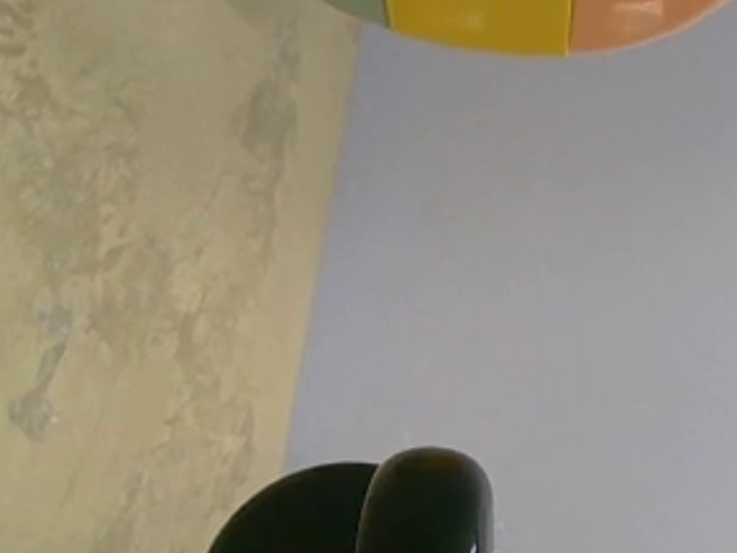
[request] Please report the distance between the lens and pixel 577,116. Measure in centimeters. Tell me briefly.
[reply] Measured from the camera, pixel 577,116 is 73.7 centimeters away.
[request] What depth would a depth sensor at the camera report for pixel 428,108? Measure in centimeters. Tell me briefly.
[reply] From the viewpoint of this photo, pixel 428,108 is 76.2 centimeters away.
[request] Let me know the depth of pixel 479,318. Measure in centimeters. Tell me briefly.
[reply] From where the picture was taken, pixel 479,318 is about 74.4 centimeters away.
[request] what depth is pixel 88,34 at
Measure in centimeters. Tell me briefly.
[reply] The range from the camera to pixel 88,34 is 40.7 centimeters.
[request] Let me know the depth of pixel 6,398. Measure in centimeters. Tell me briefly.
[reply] The z-distance from the camera to pixel 6,398 is 38.9 centimeters.
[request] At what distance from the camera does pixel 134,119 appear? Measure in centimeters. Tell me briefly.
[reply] Pixel 134,119 sits 45.3 centimeters from the camera.
